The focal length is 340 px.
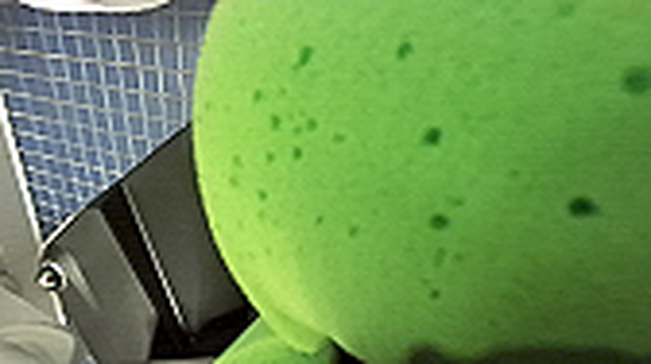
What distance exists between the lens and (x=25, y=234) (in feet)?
3.381

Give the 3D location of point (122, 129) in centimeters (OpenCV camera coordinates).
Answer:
(-42.7, -12.2, 74.2)

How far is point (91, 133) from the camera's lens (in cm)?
77.5

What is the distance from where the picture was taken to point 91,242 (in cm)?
47.6

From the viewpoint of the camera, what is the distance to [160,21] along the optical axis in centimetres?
61.2

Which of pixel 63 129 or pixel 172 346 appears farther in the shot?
pixel 63 129

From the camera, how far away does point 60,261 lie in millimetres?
514

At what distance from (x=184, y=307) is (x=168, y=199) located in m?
0.156

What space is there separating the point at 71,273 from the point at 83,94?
0.427 metres

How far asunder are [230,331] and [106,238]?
8.44 inches

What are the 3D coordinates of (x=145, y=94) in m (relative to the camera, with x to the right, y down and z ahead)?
(-0.347, -0.183, 0.685)

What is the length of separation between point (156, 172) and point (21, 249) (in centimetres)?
93.8

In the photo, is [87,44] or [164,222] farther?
[87,44]

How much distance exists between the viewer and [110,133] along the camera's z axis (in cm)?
75.7

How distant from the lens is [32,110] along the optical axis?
2.660ft

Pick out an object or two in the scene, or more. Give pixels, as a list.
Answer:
- sponge (435, 168)

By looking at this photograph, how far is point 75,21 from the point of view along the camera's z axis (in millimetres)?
673
